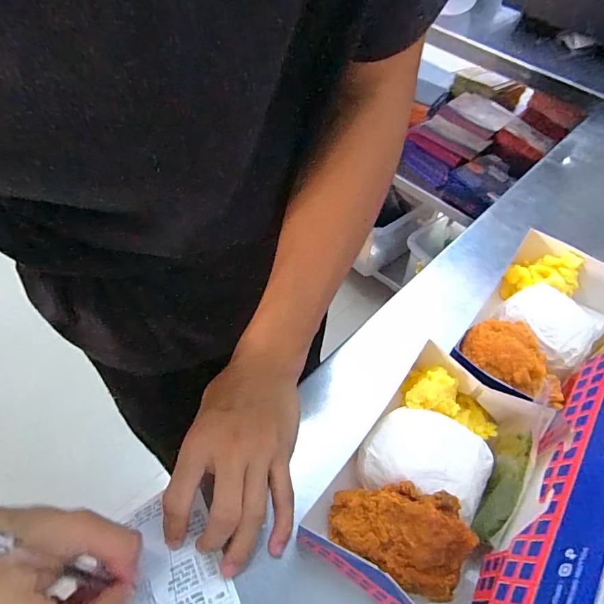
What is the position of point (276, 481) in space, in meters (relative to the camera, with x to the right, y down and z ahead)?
(-0.018, 0.132, 0.286)

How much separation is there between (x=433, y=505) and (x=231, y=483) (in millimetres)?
129

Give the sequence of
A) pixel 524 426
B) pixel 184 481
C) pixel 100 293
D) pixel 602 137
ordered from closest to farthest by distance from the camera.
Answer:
pixel 184 481 → pixel 524 426 → pixel 100 293 → pixel 602 137

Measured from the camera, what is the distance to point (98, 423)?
1.419ft

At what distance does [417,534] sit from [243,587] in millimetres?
126

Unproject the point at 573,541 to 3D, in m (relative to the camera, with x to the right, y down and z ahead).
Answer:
(0.113, 0.100, 0.156)

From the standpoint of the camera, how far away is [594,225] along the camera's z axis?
2.687 ft

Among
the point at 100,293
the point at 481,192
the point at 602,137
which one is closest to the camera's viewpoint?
the point at 100,293

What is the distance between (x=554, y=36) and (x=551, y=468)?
38.21 inches

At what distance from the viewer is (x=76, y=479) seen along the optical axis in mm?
397

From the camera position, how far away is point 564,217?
0.875 meters

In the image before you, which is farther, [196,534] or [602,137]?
[602,137]

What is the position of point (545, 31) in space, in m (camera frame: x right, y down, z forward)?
(0.491, -0.536, 0.875)

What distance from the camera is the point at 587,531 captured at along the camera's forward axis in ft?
0.505

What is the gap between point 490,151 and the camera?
1.168 meters

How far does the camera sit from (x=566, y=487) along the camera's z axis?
182 millimetres

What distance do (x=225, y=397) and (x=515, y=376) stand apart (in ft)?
0.741

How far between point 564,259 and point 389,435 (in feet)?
0.873

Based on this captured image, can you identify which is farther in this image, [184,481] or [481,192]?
[481,192]

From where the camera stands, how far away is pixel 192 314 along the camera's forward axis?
1.315 ft

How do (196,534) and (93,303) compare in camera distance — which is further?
(93,303)

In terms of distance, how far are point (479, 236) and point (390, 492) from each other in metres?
0.342

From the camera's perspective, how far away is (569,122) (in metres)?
1.117
